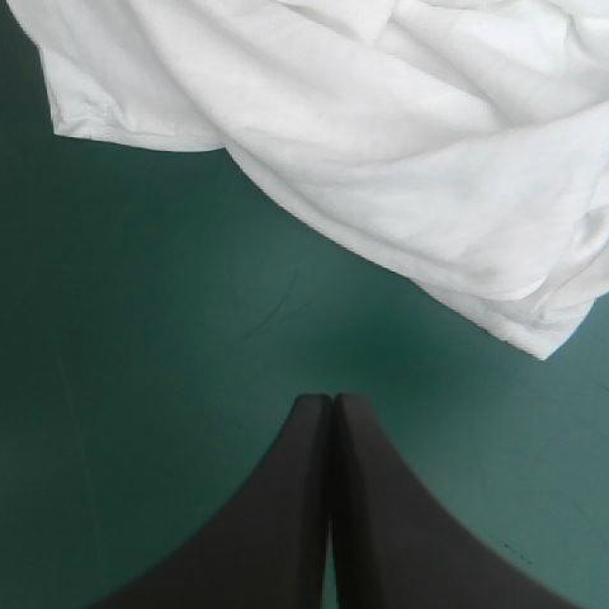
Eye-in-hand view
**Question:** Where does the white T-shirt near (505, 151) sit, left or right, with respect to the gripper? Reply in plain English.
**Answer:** Measured against the claw, the white T-shirt near (505, 151) lies right.

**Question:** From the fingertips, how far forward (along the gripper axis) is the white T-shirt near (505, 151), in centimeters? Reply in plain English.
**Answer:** The gripper's remaining advance to be level with the white T-shirt near (505, 151) is 13.2 centimeters.

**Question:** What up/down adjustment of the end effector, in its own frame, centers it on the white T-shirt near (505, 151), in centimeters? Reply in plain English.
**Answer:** The up/down offset of the white T-shirt near (505, 151) from the tool axis, in the gripper's own frame, is 3.3 centimeters up.

